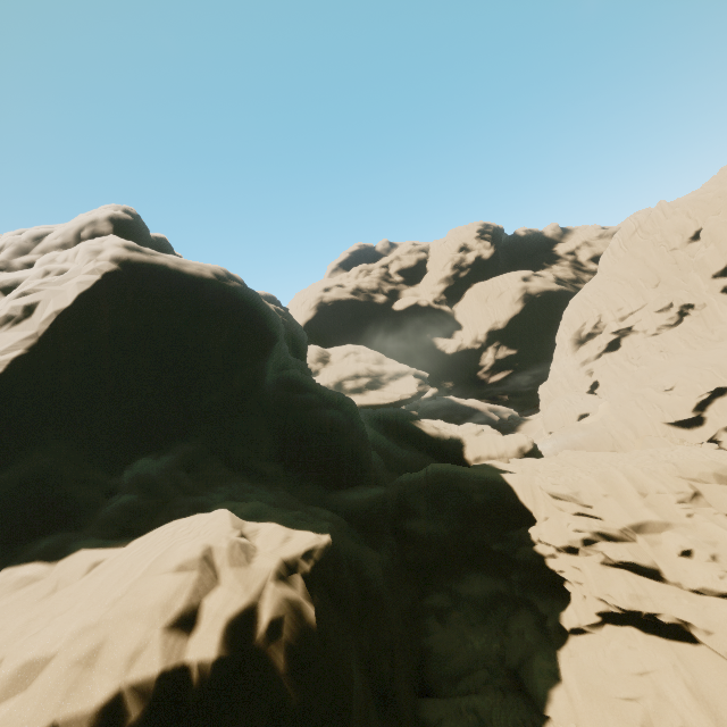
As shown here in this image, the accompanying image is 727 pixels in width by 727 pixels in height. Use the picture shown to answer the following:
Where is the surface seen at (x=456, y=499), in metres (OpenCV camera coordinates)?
(4.76, 6.98, 18.70)

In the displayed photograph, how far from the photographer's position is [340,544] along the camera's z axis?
1172 centimetres

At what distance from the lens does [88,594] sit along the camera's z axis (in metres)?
8.52

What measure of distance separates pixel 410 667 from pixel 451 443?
2635cm

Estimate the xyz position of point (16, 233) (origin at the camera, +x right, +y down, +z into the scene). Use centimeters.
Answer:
(-2995, -1123, 3138)

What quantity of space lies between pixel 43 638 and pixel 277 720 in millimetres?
5067

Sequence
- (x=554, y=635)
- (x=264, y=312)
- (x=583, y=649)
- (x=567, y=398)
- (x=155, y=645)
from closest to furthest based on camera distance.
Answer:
1. (x=155, y=645)
2. (x=583, y=649)
3. (x=554, y=635)
4. (x=264, y=312)
5. (x=567, y=398)

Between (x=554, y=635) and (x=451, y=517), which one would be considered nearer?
(x=554, y=635)

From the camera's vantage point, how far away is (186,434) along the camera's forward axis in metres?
18.2

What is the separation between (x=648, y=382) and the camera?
170 ft

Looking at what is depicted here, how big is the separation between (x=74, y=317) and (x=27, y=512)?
9.43m

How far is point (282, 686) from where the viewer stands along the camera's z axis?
7.18 metres

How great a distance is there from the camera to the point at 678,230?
56.3 metres

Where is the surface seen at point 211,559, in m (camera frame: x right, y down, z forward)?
(-3.77, 4.87, 9.03)

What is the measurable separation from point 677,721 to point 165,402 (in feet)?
69.0

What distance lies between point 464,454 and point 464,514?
61.8ft

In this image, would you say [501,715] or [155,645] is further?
[501,715]

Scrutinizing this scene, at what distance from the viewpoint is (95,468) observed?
47.4 ft

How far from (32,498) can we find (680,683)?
18973 millimetres

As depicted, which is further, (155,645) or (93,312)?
(93,312)

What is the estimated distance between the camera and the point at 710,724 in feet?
27.1

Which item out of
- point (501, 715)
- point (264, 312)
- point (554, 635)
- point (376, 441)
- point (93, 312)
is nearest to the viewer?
point (501, 715)

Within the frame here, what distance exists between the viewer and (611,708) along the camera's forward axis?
9.01m
